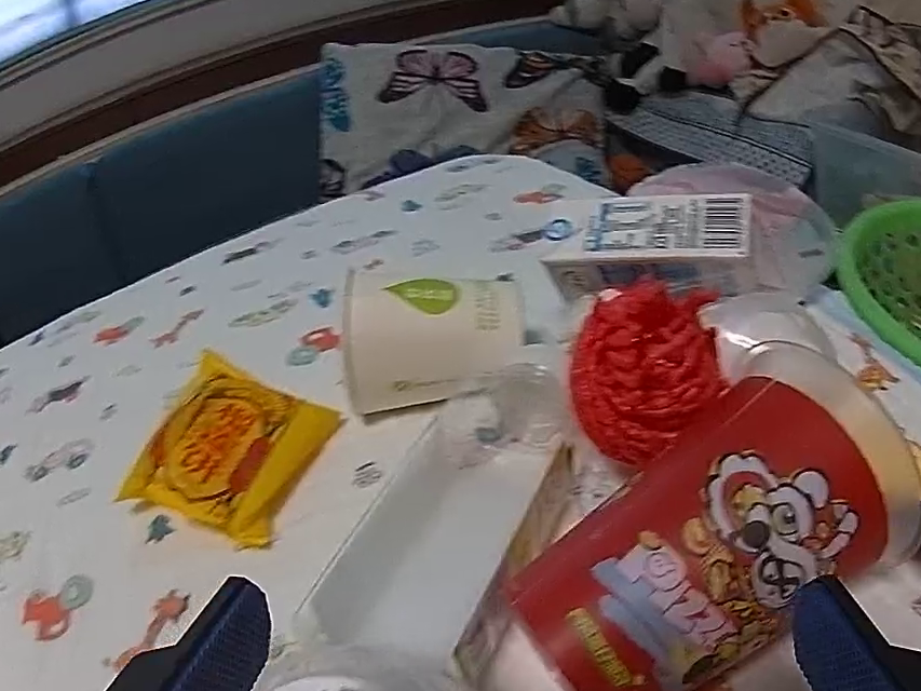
To fit around the white paper cup at (416, 338), the fingers should spread 81 millimetres.
The range from the camera to the white paper cup at (416, 338) is 295 millimetres.
Seen from the camera, the yellow snack packet lies at a depth of 279 millimetres.
